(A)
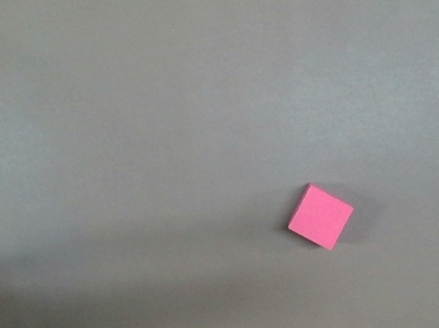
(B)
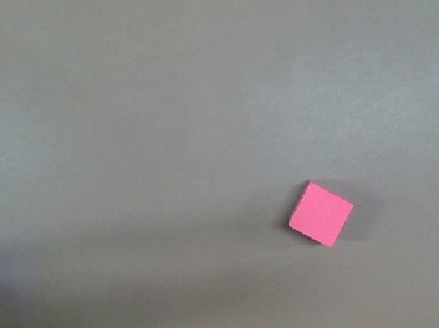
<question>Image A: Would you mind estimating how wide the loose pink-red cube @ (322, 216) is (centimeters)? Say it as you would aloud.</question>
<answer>Six centimetres</answer>
